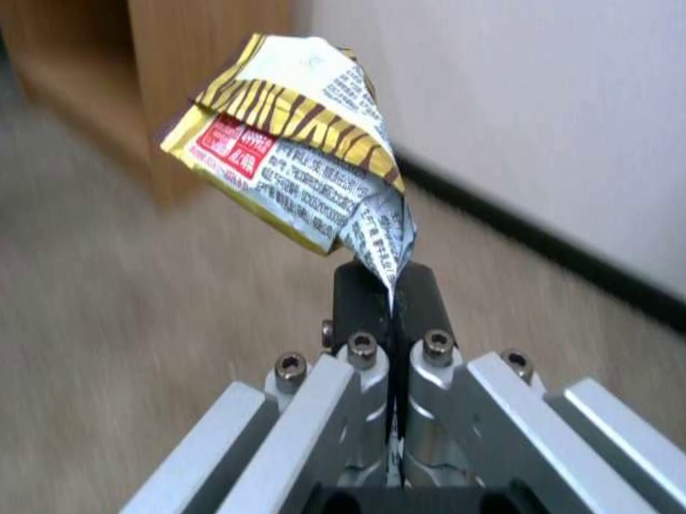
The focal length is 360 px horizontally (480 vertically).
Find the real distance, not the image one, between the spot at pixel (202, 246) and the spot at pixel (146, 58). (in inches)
8.2
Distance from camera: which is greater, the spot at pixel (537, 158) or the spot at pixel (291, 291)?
spot at pixel (537, 158)
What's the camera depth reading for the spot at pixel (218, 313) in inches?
18.9
